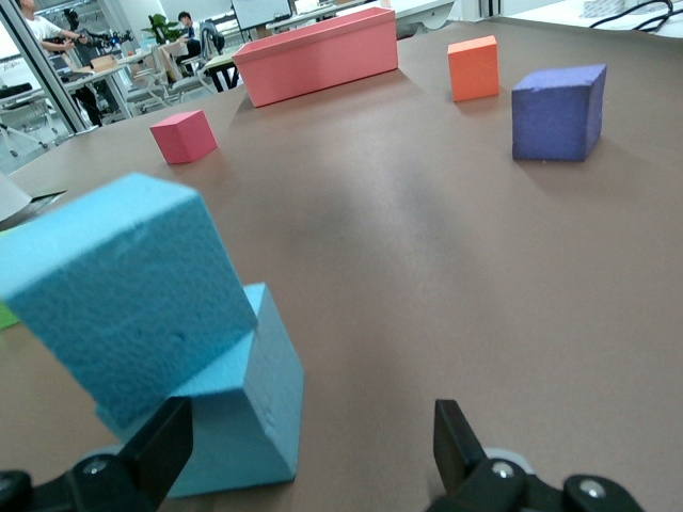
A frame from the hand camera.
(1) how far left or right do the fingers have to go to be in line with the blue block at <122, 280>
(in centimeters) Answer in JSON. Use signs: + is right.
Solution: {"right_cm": -5.7}
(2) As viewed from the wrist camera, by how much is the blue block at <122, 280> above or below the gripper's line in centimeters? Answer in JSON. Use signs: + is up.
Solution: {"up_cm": 5.7}
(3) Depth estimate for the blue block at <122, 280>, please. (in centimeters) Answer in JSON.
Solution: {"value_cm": 12.4}
